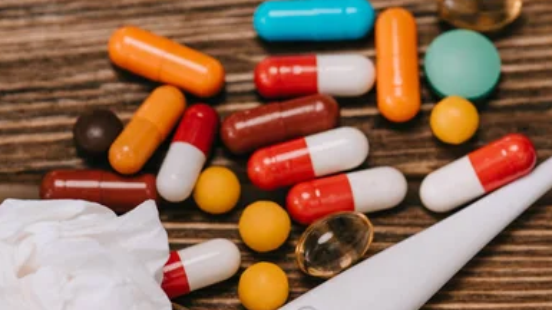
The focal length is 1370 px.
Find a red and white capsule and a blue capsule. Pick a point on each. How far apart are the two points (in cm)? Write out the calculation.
Red and white capsule: at (314, 75), depth ≈ 24.3 cm
Blue capsule: at (314, 19), depth ≈ 24.7 cm
Offset in the image plane ≈ 1.1 cm
Depth offset = 24.7 − 24.3 = 0.4 cm
Total distance = √(offset in the image plane² + depth offset²) = √(1.1² + 0.4²) = 1.2 cm
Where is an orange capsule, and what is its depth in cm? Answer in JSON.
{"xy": [165, 60], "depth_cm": 24.4}
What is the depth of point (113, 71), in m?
0.250
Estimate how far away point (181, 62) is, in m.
0.244
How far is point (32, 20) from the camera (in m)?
0.253
